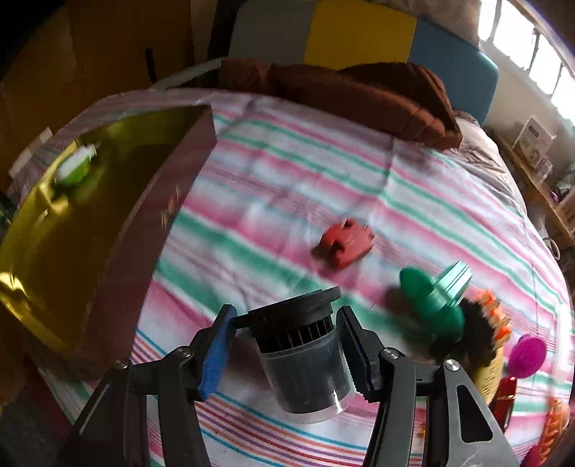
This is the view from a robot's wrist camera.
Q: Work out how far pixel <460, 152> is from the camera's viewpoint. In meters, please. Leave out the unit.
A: 0.36
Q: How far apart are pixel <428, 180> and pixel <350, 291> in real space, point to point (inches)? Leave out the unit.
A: 9
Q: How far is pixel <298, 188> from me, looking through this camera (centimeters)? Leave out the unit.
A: 22
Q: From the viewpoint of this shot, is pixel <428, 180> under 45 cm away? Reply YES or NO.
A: YES
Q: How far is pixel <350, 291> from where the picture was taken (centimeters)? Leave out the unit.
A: 16
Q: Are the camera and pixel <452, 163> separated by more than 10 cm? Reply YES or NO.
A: YES
